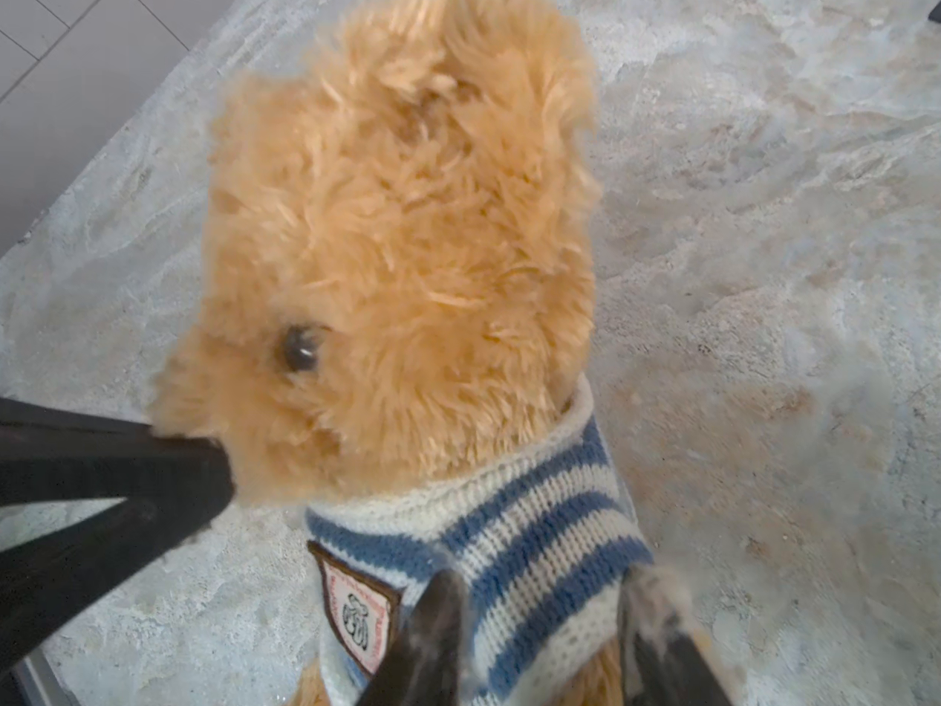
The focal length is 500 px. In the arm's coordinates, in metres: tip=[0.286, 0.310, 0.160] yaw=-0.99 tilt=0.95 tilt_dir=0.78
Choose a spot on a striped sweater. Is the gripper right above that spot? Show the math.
Striped sweater: pixel (529, 526)
Spot straight below the gripper: (543, 595)
Offset right in the image ≈ -0.003 m
Offset up in the image ≈ 0.013 m
Image right, in the arm's axes = (cos(yaw), sin(yaw)) = (cos(-0.99), sin(-0.99)) = (0.549, -0.836)
Image up, in the arm's axes = (-sin(yaw), cos(yaw)) = (0.836, 0.549)
Move = offset right * image right + offset up * image up = -0.003 * (0.549, -0.836) + 0.013 * (0.836, 0.549) = (0.009, 0.010) m
Target = tip + move = (0.286, 0.310) + (0.009, 0.010) = (0.295, 0.320) m
Distance to move = sqrt(0.009^2 + 0.010^2) = 0.013 m
Lined up (within 0.02 m)? 0.013 < 0.02, so yes
